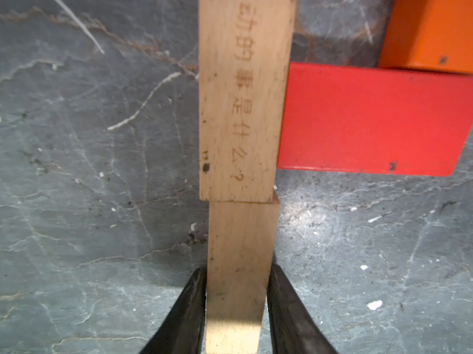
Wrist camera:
Left of the end effector or right of it, where's the red block @ (368, 121)?
Answer:
right
Give the horizontal offset in the image from the fingertips to the orange block @ (457, 36). Give it in mm. No need to be exact.
Answer:
59 millimeters right
How much do I need to move up or down, in my own frame, to center the gripper on the red block @ (368, 121)? Give it in mm. No need to be exact.
Answer:
73 millimeters up
Where along the depth axis is the orange block @ (457, 36), counting from the camera? Give it in mm. No need to be exact.
Answer:
roughly 53 millimeters
For the gripper to line up with the orange block @ (457, 36), what vertical move in the gripper's frame is needed? Give it in mm. No need to be exact.
Answer:
94 millimeters up
